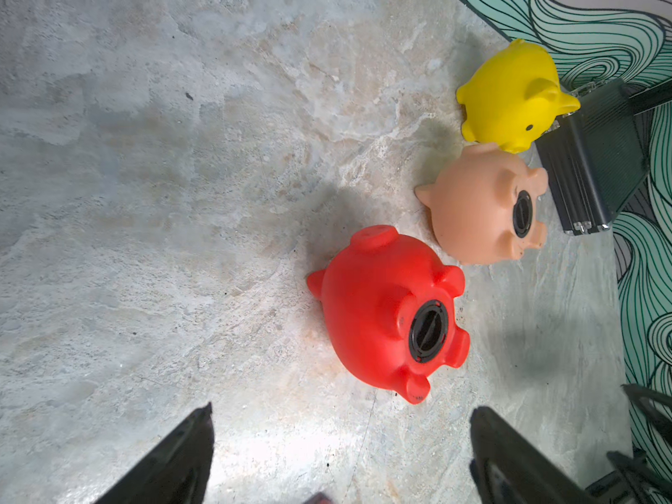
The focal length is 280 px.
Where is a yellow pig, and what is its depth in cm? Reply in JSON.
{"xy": [513, 98], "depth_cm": 32.9}
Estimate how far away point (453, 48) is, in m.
0.406
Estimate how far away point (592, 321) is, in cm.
54.6
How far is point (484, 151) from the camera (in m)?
0.284
